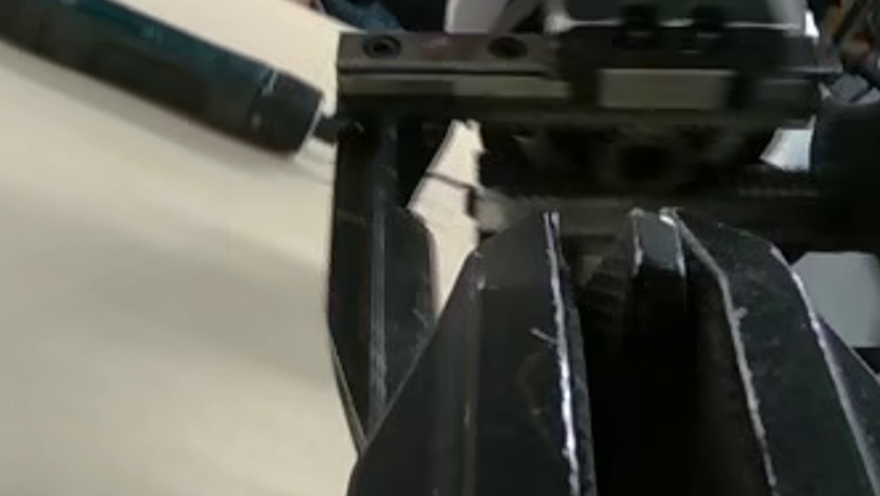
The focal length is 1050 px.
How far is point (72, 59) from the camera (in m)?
0.497
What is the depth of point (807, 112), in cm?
15.0
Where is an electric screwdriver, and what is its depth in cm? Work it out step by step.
Pixel: (141, 54)
Edge pixels: (133, 90), (162, 22)
Size in the image = sqrt((162 - 133)^2 + (90 - 22)^2) = 74 px
Physical size ≈ 3.6 cm
Distance from the camera = focal length * physical size / size in the image = 1050 * 3.6 / 74 = 51.1 cm
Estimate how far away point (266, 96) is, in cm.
51.9
